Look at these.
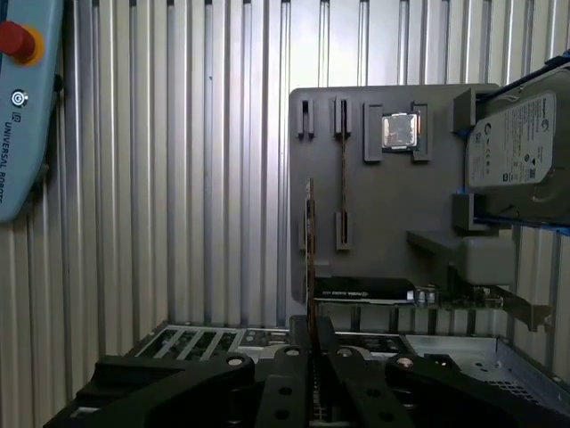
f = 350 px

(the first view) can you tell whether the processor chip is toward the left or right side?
right
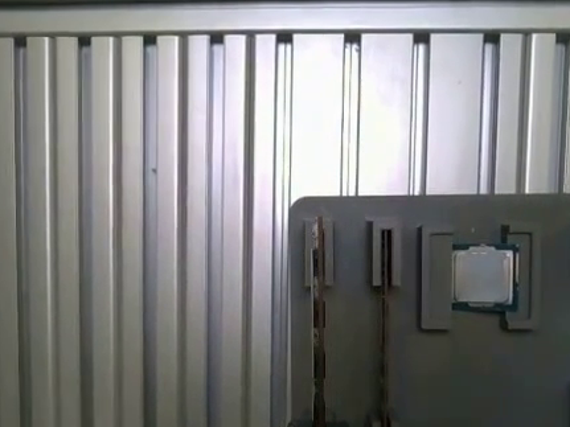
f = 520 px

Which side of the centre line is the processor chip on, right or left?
right
